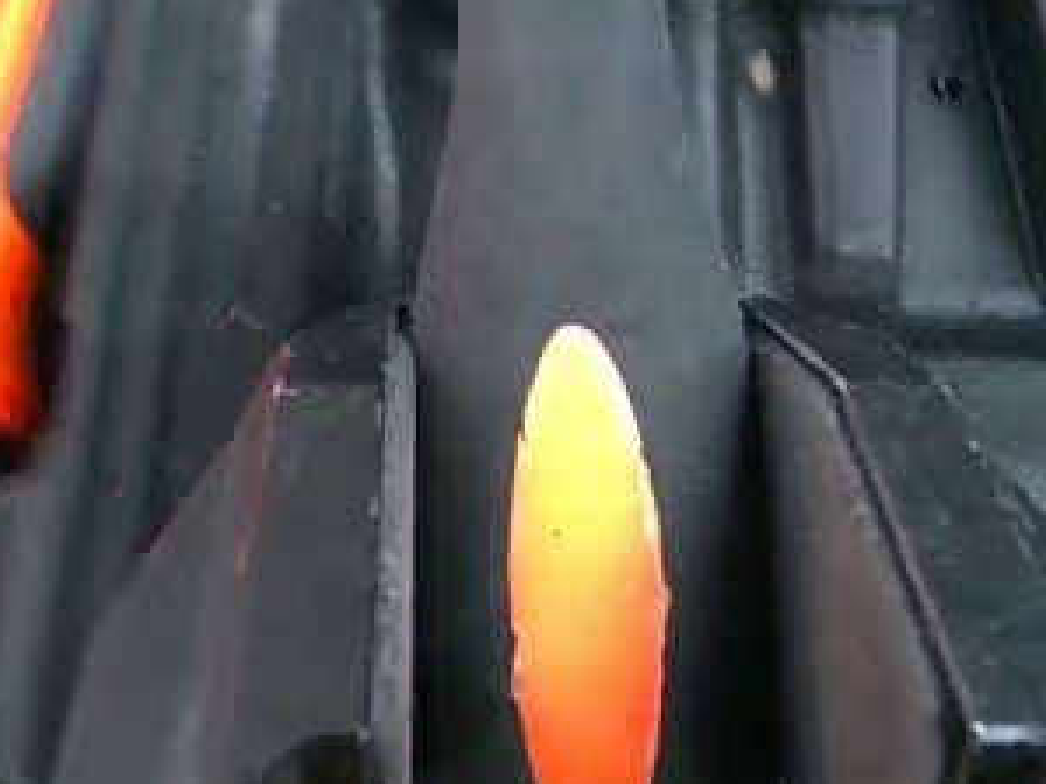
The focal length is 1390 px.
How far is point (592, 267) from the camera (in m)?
0.08
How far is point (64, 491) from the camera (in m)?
0.11
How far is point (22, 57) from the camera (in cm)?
12.9
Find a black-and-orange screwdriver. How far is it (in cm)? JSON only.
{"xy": [578, 488], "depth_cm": 7.7}
